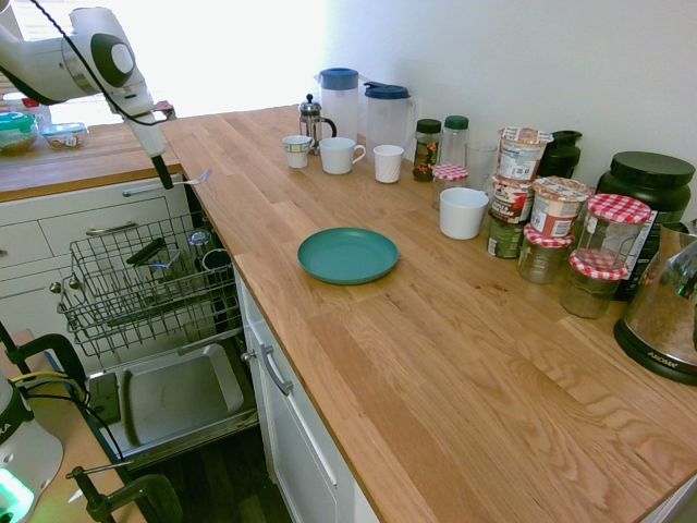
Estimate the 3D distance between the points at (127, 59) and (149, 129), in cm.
12.1
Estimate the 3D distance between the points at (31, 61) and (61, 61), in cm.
4.7
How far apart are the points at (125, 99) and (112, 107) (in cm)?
4.0
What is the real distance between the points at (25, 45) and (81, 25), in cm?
9.1
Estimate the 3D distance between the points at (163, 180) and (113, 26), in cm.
30.2
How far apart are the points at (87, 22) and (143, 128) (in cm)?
18.3
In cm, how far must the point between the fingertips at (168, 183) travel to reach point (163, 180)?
1.9
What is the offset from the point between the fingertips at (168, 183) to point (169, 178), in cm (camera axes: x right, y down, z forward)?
0.9, -0.9, -1.5
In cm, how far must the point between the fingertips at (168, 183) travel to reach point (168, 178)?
2.0
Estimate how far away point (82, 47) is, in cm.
68.1
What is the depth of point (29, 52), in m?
0.681
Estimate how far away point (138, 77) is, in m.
0.815
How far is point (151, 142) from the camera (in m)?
0.811
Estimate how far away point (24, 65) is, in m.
0.673
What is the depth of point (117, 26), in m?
0.766
